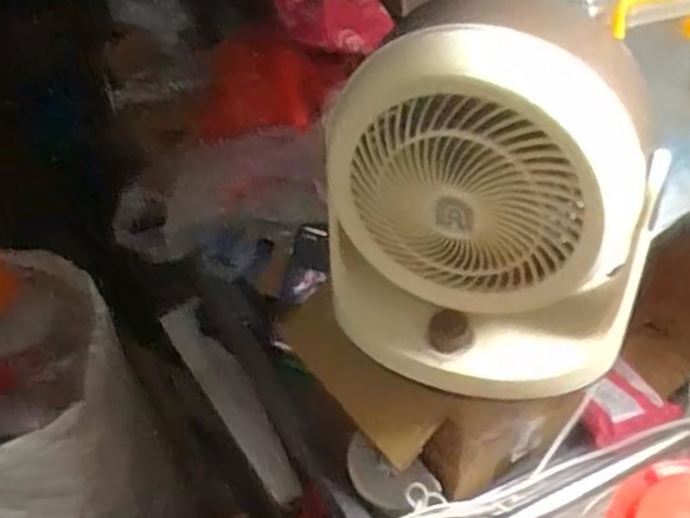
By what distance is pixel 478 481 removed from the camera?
798mm

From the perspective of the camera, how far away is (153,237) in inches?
37.75

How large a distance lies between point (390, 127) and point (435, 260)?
10.9 centimetres

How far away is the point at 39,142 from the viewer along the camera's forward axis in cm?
105.5

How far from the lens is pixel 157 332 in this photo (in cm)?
121.0

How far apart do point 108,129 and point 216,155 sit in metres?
0.214

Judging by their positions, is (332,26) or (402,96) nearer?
(402,96)

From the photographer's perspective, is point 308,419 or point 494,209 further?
point 308,419

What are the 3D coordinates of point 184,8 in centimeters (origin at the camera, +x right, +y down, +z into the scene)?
(-21.6, -33.4, 108.1)

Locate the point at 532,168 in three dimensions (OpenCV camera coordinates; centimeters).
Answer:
(12.1, -5.8, 52.0)

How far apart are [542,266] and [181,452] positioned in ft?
2.682

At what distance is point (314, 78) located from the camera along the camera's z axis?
2.938 feet

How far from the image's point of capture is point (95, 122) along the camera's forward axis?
102.2 cm

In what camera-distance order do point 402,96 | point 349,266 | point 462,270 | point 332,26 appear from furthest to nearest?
point 332,26, point 349,266, point 462,270, point 402,96

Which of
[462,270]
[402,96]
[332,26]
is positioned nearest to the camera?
[402,96]

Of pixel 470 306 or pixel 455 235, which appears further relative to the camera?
pixel 470 306

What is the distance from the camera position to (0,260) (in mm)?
1021

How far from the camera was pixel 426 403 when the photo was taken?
2.168ft

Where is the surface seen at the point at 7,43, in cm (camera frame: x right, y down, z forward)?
(-39.5, -25.2, 93.7)

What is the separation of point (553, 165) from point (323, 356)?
48.0cm

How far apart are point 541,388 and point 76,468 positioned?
0.556 meters

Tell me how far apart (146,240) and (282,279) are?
0.597ft

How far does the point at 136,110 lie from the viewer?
97.9 cm
